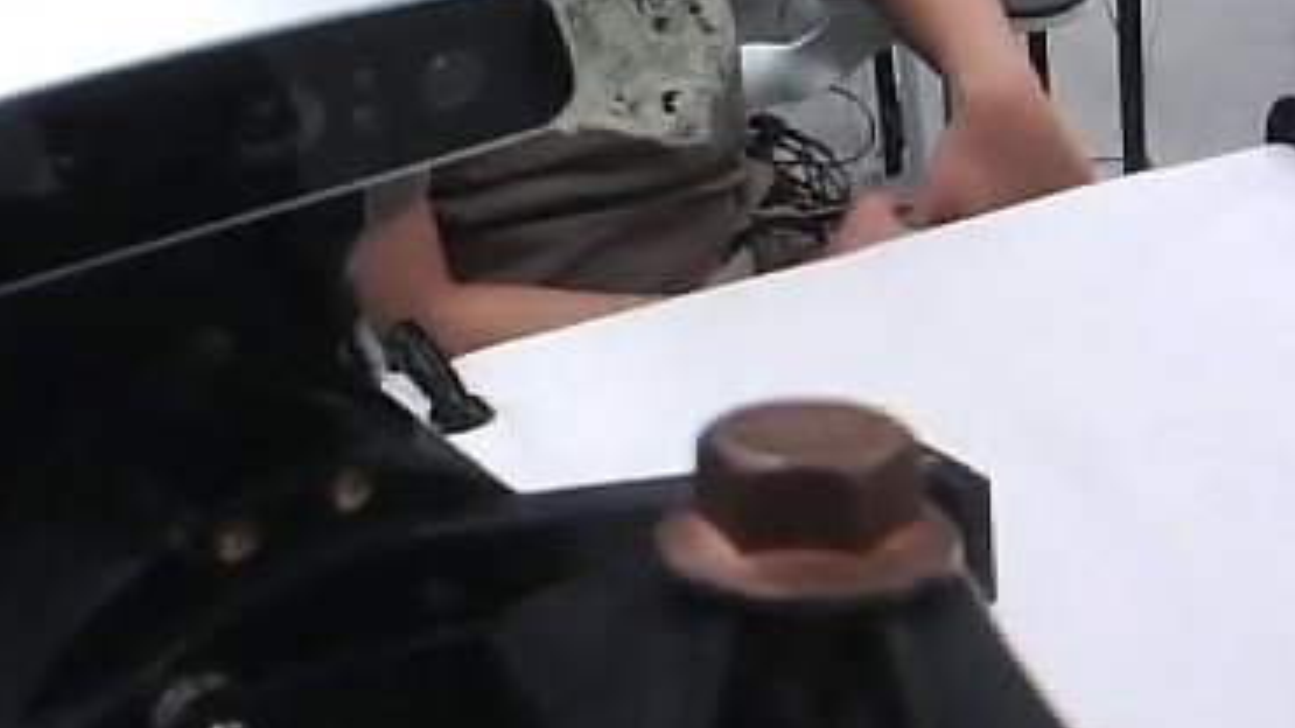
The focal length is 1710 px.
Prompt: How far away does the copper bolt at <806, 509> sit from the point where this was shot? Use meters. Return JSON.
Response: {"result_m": 0.11}

